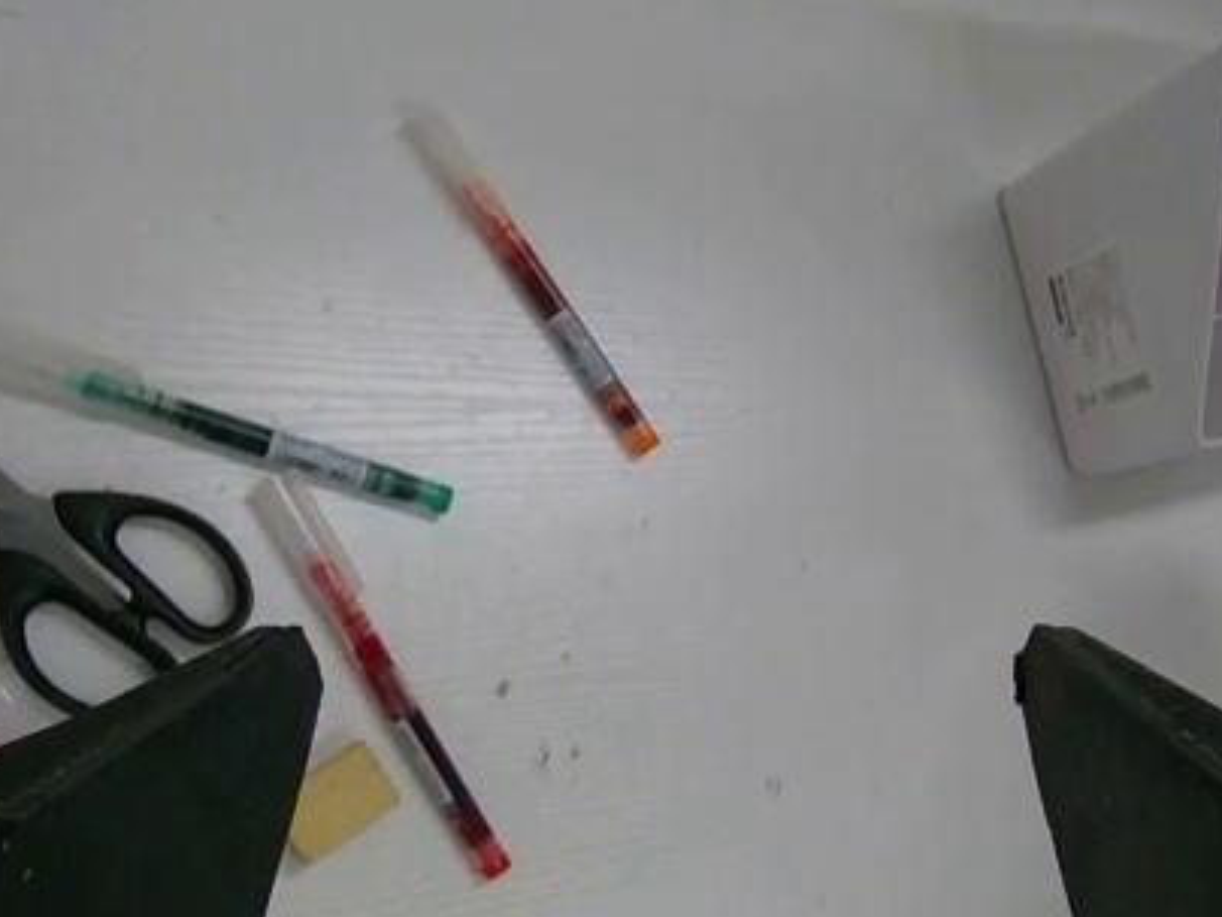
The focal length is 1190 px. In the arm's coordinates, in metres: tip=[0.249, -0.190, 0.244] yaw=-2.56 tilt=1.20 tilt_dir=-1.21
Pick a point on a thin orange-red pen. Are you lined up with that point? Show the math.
Thin orange-red pen: at (434, 140)
Spot straight below the gripper: (298, 756)
Error right in the picture ≈ 0.028 m
Error up in the picture ≈ 0.210 m
Picture right, in the arm's axes = (cos(yaw), sin(yaw)) = (cos(-2.56), sin(-2.56)) = (-0.836, -0.549)
Picture up, in the arm's axes = (-sin(yaw), cos(yaw)) = (0.549, -0.836)
Move = error right × picture right + error up × picture up = 0.028 × (-0.836, -0.549) + 0.210 × (0.549, -0.836) = (0.092, -0.191) m
Goal = tip + move = (0.249, -0.190) + (0.092, -0.191) = (0.341, -0.381) m
Distance to move = √(0.092² + (-0.191)²) = 0.212 m
Lined up (within 0.02 m)? 0.212 ≥ 0.02, so no
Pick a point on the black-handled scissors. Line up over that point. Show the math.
Black-handled scissors: at (55, 549)
Spot straight below the gripper: (298, 756)
Error right in the picture ≈ -0.070 m
Error up in the picture ≈ 0.054 m
Picture right, in the arm's axes = (cos(yaw), sin(yaw)) = (cos(-2.56), sin(-2.56)) = (-0.836, -0.549)
Picture up, in the arm's axes = (-sin(yaw), cos(yaw)) = (0.549, -0.836)
Move = error right × picture right + error up × picture up = -0.070 × (-0.836, -0.549) + 0.054 × (0.549, -0.836) = (0.088, -0.007) m
Goal = tip + move = (0.249, -0.190) + (0.088, -0.007) = (0.337, -0.197) m
Distance to move = √(0.088² + (-0.007)²) = 0.088 m
Lined up before the move (within 0.02 m)? 0.088 ≥ 0.02, so no
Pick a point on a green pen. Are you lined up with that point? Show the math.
Green pen: at (16, 361)
Spot straight below the gripper: (298, 756)
Error right in the picture ≈ -0.086 m
Error up in the picture ≈ 0.107 m
Picture right, in the arm's axes = (cos(yaw), sin(yaw)) = (cos(-2.56), sin(-2.56)) = (-0.836, -0.549)
Picture up, in the arm's axes = (-sin(yaw), cos(yaw)) = (0.549, -0.836)
Move = error right × picture right + error up × picture up = -0.086 × (-0.836, -0.549) + 0.107 × (0.549, -0.836) = (0.131, -0.042) m
Goal = tip + move = (0.249, -0.190) + (0.131, -0.042) = (0.380, -0.232) m
Distance to move = √(0.131² + (-0.042)²) = 0.138 m
Lined up (within 0.02 m)? 0.138 ≥ 0.02, so no
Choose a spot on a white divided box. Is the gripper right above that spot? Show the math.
White divided box: at (1184, 240)
Spot straight below the gripper: (298, 756)
Error right in the picture ≈ 0.304 m
Error up in the picture ≈ 0.202 m
Picture right, in the arm's axes = (cos(yaw), sin(yaw)) = (cos(-2.56), sin(-2.56)) = (-0.836, -0.549)
Picture up, in the arm's axes = (-sin(yaw), cos(yaw)) = (0.549, -0.836)
Move = error right × picture right + error up × picture up = 0.304 × (-0.836, -0.549) + 0.202 × (0.549, -0.836) = (-0.143, -0.336) m
Goal = tip + move = (0.249, -0.190) + (-0.143, -0.336) = (0.106, -0.526) m
Distance to move = √((-0.143)² + (-0.336)²) = 0.365 m
Lined up (within 0.02 m)? 0.365 ≥ 0.02, so no
